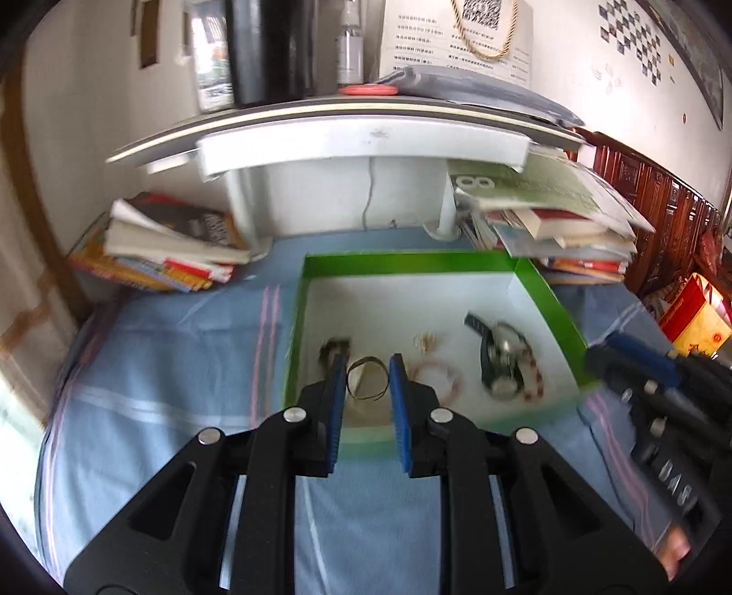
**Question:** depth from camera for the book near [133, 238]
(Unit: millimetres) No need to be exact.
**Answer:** 264 mm.

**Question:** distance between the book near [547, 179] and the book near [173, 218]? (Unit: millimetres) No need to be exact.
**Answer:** 534 mm.

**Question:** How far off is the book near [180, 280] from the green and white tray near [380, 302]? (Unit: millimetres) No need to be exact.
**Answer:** 291 mm.

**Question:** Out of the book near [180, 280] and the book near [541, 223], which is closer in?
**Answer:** The book near [541, 223].

